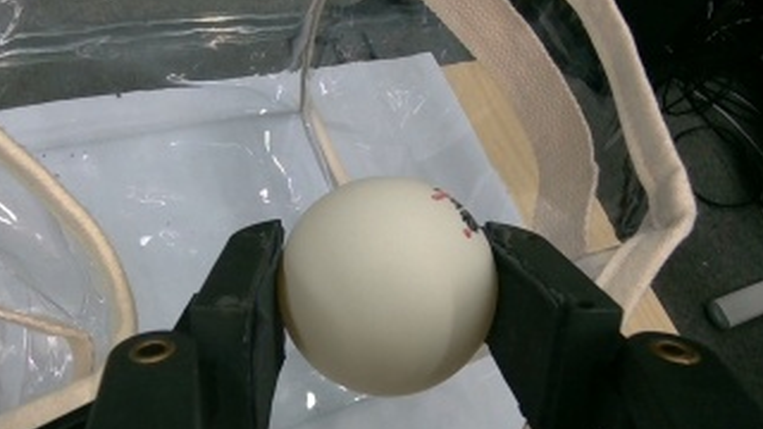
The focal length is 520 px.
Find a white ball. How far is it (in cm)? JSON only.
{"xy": [387, 291], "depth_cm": 7.7}
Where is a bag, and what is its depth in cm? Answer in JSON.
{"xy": [206, 82], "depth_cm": 35.6}
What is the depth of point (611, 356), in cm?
7.0
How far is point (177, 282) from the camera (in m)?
0.297
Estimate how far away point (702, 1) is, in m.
1.183
